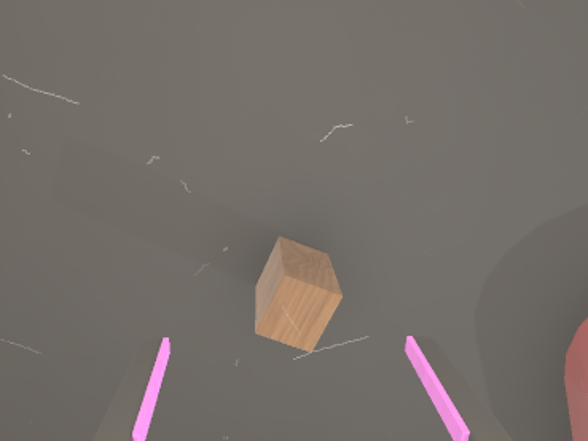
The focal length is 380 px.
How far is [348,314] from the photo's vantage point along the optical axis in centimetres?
19.5

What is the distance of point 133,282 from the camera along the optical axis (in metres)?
0.178

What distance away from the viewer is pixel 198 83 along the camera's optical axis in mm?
146

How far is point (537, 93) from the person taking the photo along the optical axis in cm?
16.1

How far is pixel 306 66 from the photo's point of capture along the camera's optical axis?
5.81 inches

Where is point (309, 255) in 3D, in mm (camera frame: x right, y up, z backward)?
(5, -15, -170)

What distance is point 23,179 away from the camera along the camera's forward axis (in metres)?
0.153

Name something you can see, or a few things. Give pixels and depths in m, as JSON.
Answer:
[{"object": "block", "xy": [295, 295], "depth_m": 0.148}]

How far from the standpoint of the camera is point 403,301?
0.639 ft

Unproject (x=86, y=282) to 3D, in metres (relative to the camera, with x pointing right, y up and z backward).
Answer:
(-0.101, -0.030, -0.176)

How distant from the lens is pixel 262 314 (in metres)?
0.154
